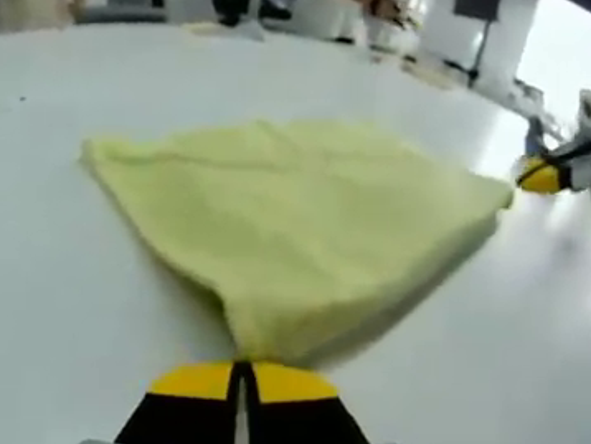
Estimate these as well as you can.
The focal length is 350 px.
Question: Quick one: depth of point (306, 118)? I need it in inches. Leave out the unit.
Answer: 16.7

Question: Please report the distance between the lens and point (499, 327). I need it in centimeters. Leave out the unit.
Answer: 21.2

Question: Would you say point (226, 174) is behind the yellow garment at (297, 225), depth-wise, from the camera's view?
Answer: yep

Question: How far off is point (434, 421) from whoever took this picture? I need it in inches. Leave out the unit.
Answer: 5.7

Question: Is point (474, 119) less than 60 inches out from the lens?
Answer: yep

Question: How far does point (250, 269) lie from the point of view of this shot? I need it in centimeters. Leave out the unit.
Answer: 17.2

